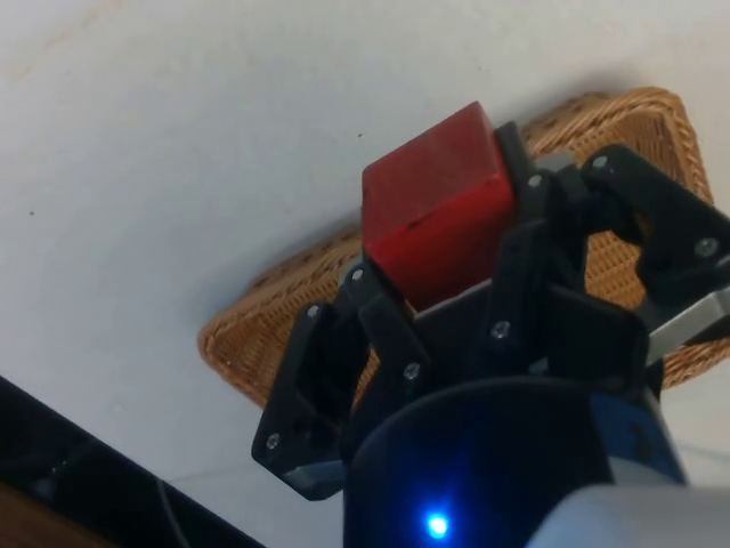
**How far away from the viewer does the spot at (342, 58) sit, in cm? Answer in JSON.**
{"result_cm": 45.8}

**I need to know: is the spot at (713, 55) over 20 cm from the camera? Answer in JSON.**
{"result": true}

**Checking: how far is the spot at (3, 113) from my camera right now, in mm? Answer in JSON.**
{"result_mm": 471}

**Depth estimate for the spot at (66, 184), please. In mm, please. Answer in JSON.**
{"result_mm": 511}

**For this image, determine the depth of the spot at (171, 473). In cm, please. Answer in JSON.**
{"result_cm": 76.0}

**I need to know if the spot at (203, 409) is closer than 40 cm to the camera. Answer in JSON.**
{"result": false}

